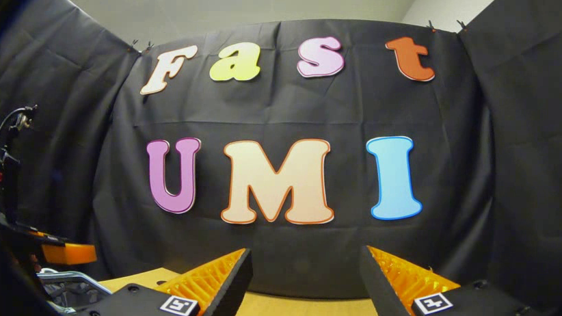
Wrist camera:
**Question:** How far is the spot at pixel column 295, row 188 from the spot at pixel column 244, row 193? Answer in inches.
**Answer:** approx. 6.8 in

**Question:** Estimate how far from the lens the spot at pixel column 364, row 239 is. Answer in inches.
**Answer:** approx. 24.9 in

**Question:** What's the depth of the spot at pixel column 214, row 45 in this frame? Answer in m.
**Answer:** approx. 0.978 m

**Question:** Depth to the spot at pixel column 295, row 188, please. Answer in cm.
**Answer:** approx. 71.6 cm

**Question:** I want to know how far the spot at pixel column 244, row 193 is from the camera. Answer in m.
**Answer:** approx. 0.730 m

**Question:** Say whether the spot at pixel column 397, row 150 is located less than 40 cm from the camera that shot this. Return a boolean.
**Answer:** false

